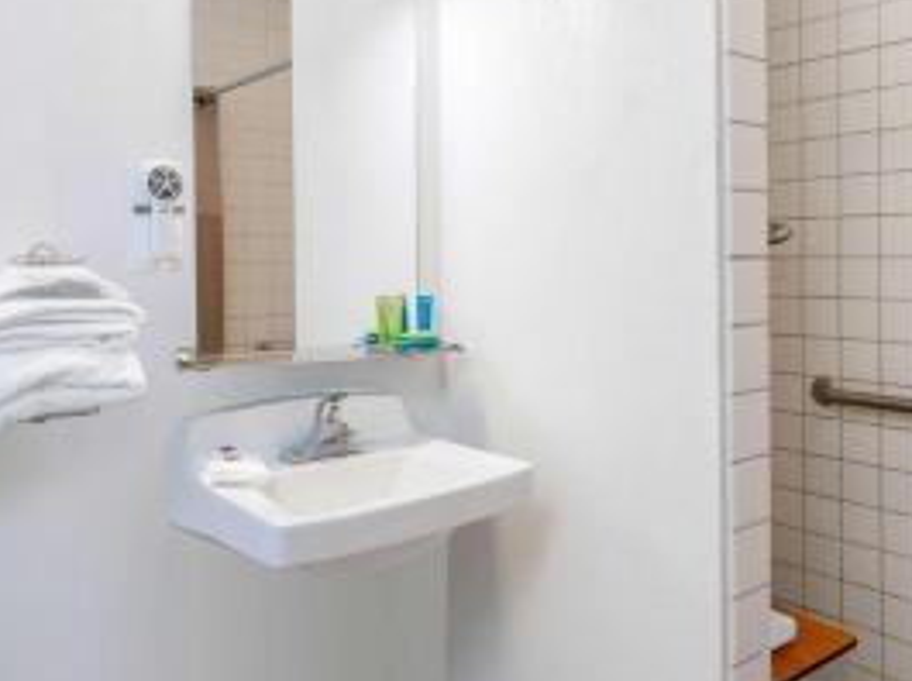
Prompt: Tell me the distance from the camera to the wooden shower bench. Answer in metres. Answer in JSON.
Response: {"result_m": 2.36}

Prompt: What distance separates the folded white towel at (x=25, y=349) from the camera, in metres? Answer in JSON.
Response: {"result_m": 1.69}

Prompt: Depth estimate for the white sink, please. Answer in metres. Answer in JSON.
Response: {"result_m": 2.15}

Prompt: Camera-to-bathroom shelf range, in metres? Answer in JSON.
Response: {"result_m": 2.21}

